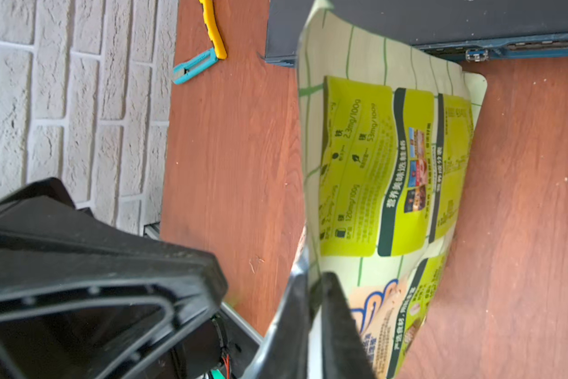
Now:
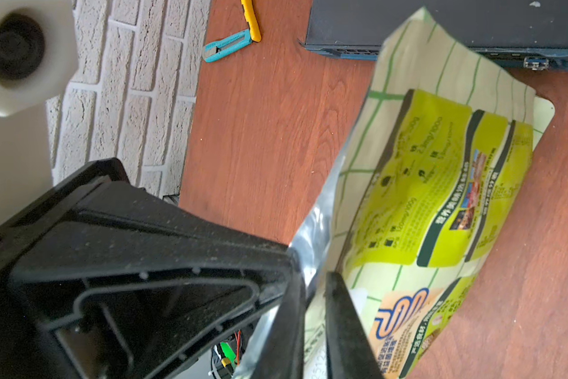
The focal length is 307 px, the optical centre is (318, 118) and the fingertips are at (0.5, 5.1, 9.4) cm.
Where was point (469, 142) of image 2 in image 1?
[400, 121]
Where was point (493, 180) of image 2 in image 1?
[440, 155]
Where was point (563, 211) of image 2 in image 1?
[519, 196]
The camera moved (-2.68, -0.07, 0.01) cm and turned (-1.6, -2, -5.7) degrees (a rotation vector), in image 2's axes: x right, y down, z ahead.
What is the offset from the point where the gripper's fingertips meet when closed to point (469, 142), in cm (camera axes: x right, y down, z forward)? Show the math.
In image 1: (400, 121)
Lens distortion: small
Corrected for the turn = (400, 121) rotated by (1.6, 2, 5.7) degrees = (411, 121)
Parallax in x = 411 − 469 = -58 px
Pixels from centre = 411 − 318 = 93 px
Depth = (focal length × move right − pixels from centre × move ahead) / parallax = (307 × (-2.68) − 93 × 0.01) / (-58) = (-822.76 − 0.93) / (-58) = -823.69 / (-58) = 14.2 cm
Right of the camera = (x − centre x) × depth / focal length = (469 − 318) × 14.2 / 307 = 7.0 cm
Down from the camera = (y − centre y) × depth / focal length = (142 − 118) × 14.2 / 307 = 1.1 cm
Offset = (right, down, depth) − fingertips = (7.0, 1.1, 14.2) − (0.5, 5.1, 9.4) = (6.5, -4.0, 4.8) cm
Between the fingers? no
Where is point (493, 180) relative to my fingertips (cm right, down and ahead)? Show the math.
In image 1: (440, 155)
Lens distortion: small
Corrected for the turn = (440, 155) rotated by (1.6, 2, 5.7) degrees = (448, 159)
Parallax in x = 448 − 493 = -45 px
Pixels from centre = 448 − 318 = 130 px
Depth = (focal length × move right − pixels from centre × move ahead) / parallax = (307 × (-2.68) − 130 × 0.01) / (-45) = (-822.76 − 1.3) / (-45) = -824.06 / (-45) = 18.3 cm
Right of the camera ≈ 10.5 cm
Down from the camera ≈ 3.5 cm
Offset = (right, down, depth) − fingertips = (10.5, 3.5, 18.3) − (0.5, 5.1, 9.4) = (10.0, -1.6, 8.9) cm
Between the fingers? no
